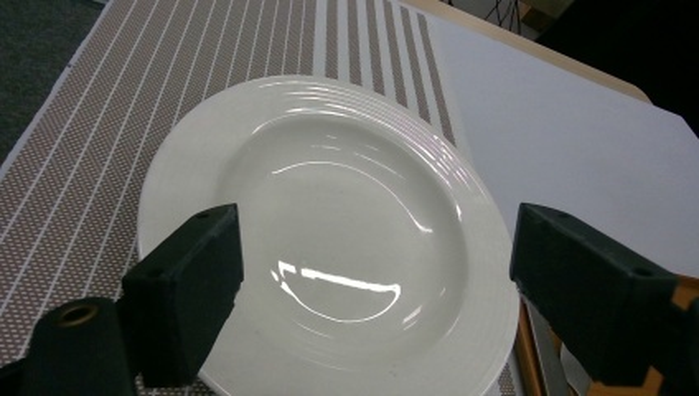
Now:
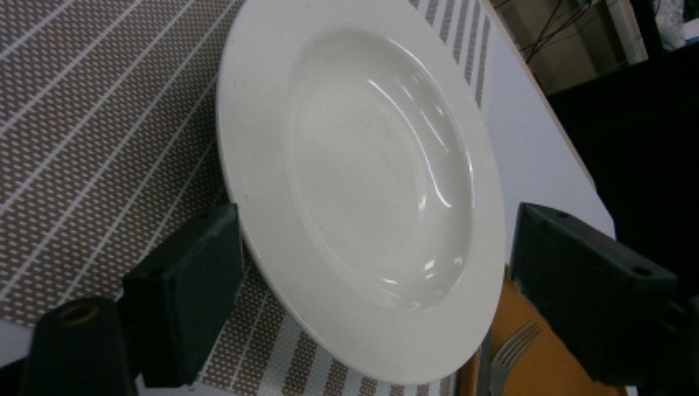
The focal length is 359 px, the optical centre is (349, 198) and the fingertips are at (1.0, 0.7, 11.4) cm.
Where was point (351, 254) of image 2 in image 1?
[337, 327]
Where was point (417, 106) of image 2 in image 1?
[361, 155]
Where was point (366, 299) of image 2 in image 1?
[357, 370]
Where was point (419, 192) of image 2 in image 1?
[393, 228]
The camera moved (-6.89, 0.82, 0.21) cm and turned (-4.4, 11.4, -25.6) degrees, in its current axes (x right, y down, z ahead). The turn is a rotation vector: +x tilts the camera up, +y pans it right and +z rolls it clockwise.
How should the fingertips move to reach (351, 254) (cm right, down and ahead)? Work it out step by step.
Same point in image 1: (337, 327)
Lens distortion: small
Without the rotation = (337, 327) rotated by (4.4, -11.4, 25.6) degrees = (217, 268)
Shift in x = 217 − 351 = -134 px
Pixels from centre = 217 − 349 = -132 px
Depth = (focal length × move right − pixels from centre × move ahead) / shift = (359 × (-6.89) − (-132) × 0.21) / (-134) = (-2473.51 − (-27.72)) / (-134) = -2445.79 / (-134) = 18.3 cm
Right of the camera = (x − centre x) × depth / focal length = (351 − 349) × 18.3 / 359 = 0.1 cm
Down from the camera = (y − centre y) × depth / focal length = (254 − 198) × 18.3 / 359 = 2.9 cm
From the fingertips = (right, down, depth) − fingertips = (0.1, 2.9, 18.3) − (1.0, 0.7, 11.4) = (-0.9, 2.2, 6.9) cm
Between the fingers? no
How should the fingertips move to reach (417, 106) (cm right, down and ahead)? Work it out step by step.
Same point in image 1: (361, 155)
Lens distortion: small
Without the rotation = (361, 155) rotated by (4.4, -11.4, 25.6) degrees = (315, 121)
Shift in x = 315 − 417 = -102 px
Pixels from centre = 315 − 349 = -34 px
Depth = (focal length × move right − pixels from centre × move ahead) / shift = (359 × (-6.89) − (-34) × 0.21) / (-102) = (-2473.51 − (-7.14)) / (-102) = -2466.37 / (-102) = 24.2 cm
Right of the camera = (x − centre x) × depth / focal length = (417 − 349) × 24.2 / 359 = 4.6 cm
Down from the camera = (y − centre y) × depth / focal length = (106 − 198) × 24.2 / 359 = -6.2 cm
From the fingertips = (right, down, depth) − fingertips = (4.6, -6.2, 24.2) − (1.0, 0.7, 11.4) = (3.6, -6.9, 12.8) cm
Between the fingers? no
